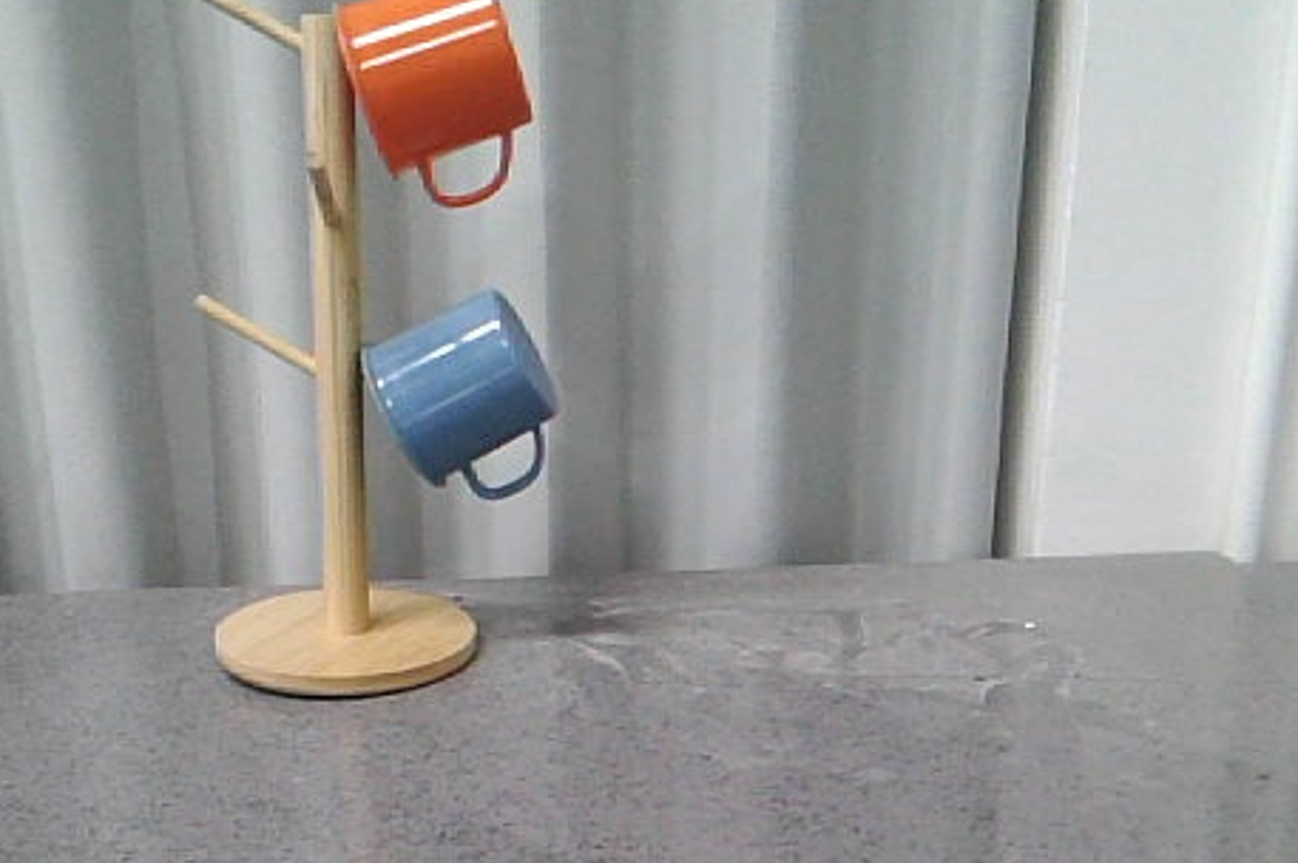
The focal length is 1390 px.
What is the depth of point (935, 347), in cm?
78.5
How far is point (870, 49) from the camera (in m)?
0.74
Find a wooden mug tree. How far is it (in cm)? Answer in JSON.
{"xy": [353, 637], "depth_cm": 65.1}
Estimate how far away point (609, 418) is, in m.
0.79
